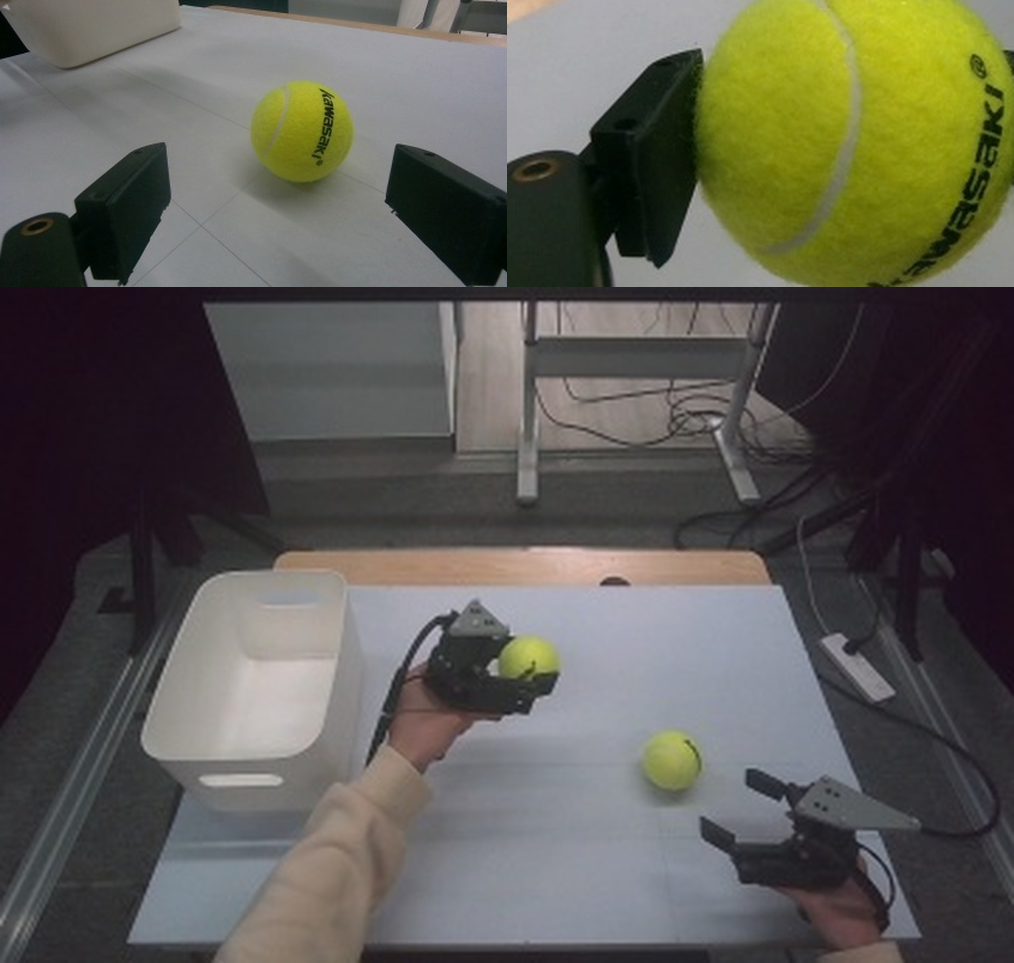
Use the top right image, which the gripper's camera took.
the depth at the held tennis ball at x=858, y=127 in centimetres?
5.7 centimetres
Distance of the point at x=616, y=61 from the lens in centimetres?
29.2 centimetres
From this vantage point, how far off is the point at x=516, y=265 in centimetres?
5.9 centimetres
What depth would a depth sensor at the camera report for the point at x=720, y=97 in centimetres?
7.1 centimetres
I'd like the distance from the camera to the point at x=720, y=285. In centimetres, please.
21.7 centimetres
